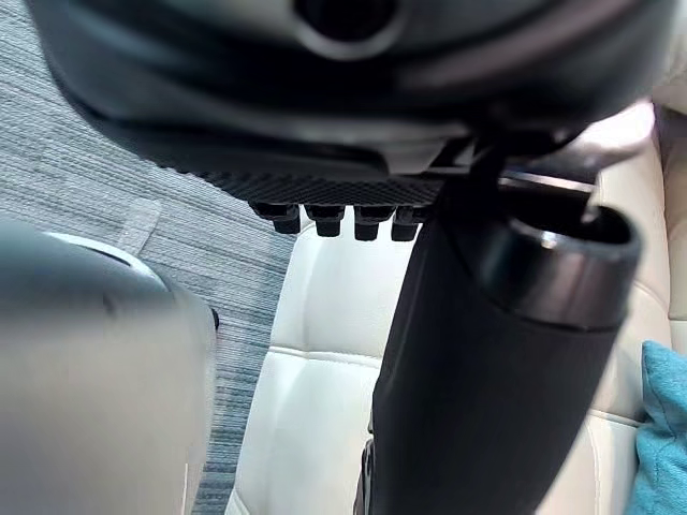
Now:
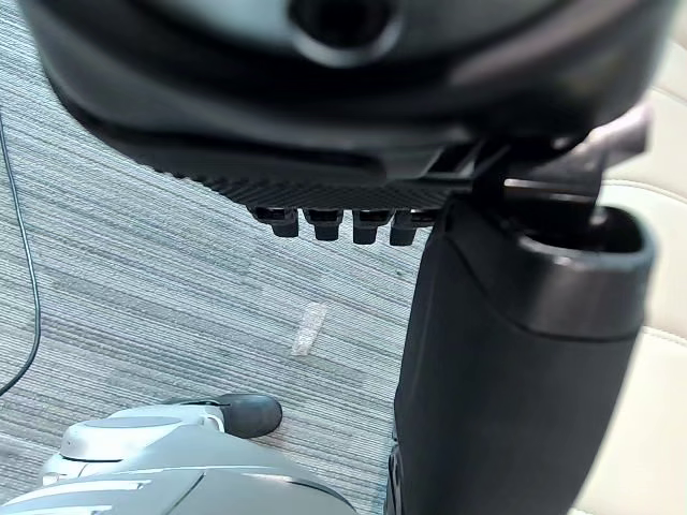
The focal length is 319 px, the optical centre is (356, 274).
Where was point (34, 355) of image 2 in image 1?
out of view
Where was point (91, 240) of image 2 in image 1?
out of view
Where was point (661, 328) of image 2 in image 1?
hidden
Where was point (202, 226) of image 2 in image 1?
out of view
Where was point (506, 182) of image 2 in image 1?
moved
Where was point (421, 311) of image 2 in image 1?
on the gripper
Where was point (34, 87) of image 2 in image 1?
out of view
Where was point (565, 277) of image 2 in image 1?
moved
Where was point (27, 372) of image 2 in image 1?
out of view
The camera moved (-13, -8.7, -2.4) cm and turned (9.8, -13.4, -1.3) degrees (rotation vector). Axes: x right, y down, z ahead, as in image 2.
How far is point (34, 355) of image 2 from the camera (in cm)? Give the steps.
Match in image 1: out of view, so can't triangulate
Depth by eye ~ 48.0 cm
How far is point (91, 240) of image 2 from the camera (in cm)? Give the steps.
Match in image 1: out of view, so can't triangulate
Depth by eye ~ 53.8 cm
